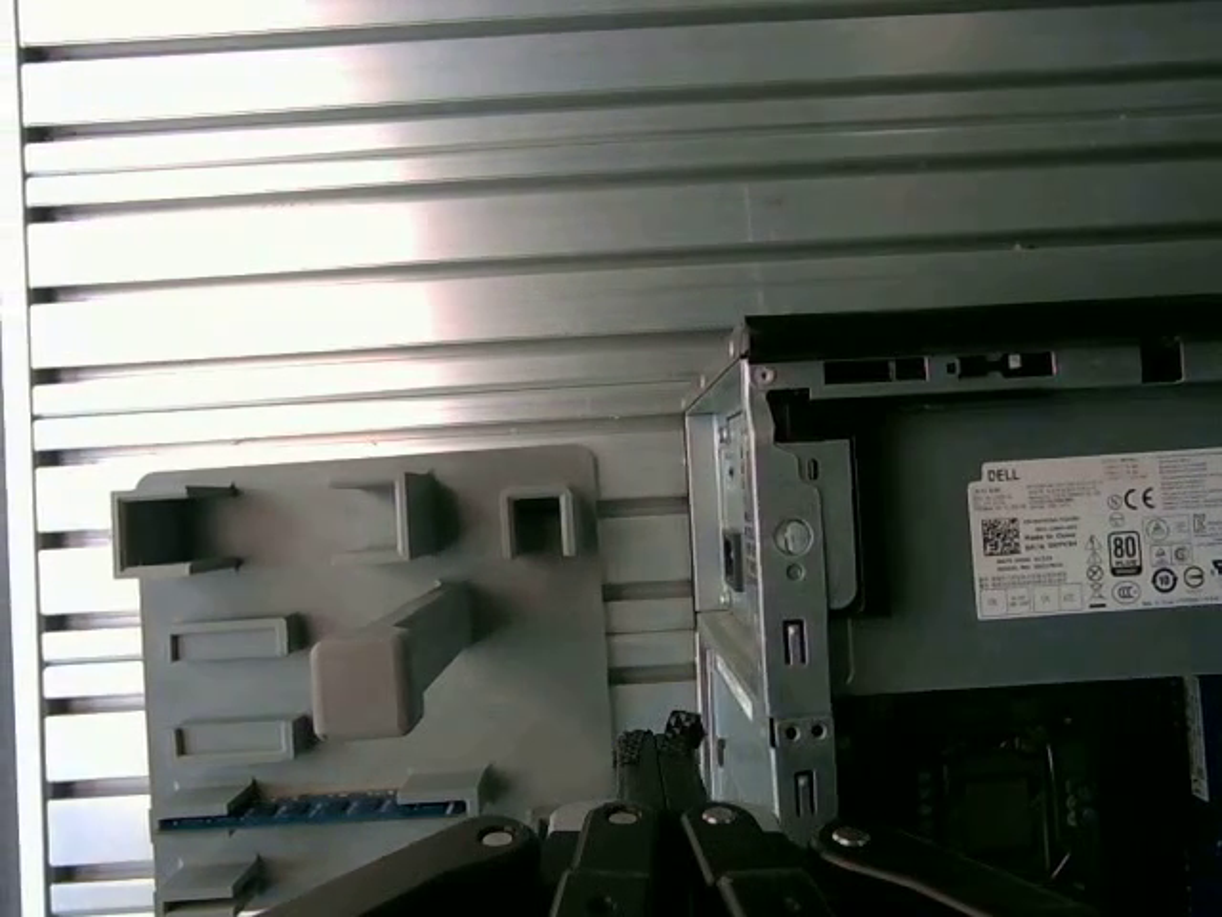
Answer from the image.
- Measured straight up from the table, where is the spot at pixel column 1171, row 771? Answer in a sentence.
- Measured up from the table, the spot at pixel column 1171, row 771 is at 2.2 centimeters.
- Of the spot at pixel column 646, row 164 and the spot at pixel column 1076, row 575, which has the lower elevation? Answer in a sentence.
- The one that's lower is the spot at pixel column 646, row 164.
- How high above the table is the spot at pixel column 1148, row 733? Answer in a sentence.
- Measured up from the table, the spot at pixel column 1148, row 733 is at 1.7 centimeters.
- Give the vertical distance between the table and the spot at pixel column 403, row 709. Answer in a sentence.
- Relative to the table, the height of the spot at pixel column 403, row 709 is 14.1 centimeters.
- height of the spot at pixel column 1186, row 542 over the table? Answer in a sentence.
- The spot at pixel column 1186, row 542 is 15.4 centimeters above the table.
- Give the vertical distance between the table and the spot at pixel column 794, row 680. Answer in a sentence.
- Measured up from the table, the spot at pixel column 794, row 680 is at 16.7 centimeters.
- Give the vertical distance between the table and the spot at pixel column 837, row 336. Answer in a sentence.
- Measured up from the table, the spot at pixel column 837, row 336 is at 16.6 centimeters.
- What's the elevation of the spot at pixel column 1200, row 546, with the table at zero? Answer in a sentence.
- Relative to the table, the height of the spot at pixel column 1200, row 546 is 15.4 centimeters.
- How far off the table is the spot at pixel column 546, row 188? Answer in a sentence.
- Relative to the table, the height of the spot at pixel column 546, row 188 is 0.0 centimeters.
